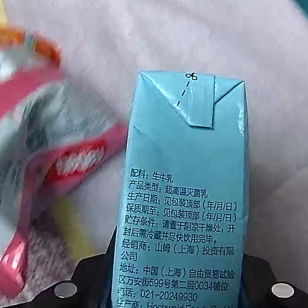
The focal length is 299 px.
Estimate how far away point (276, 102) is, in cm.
19.4
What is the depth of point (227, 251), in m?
0.085
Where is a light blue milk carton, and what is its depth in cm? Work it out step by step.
Location: (182, 215)
Opposite edges: (115, 245), (243, 256)
Size in the image = √((243 − 115)² + (256 − 245)²) = 128 px
Real size ≈ 3.8 cm
Distance = focal length × real size / size in the image = 299 × 3.8 / 128 = 8.9 cm
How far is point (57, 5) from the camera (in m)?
0.172
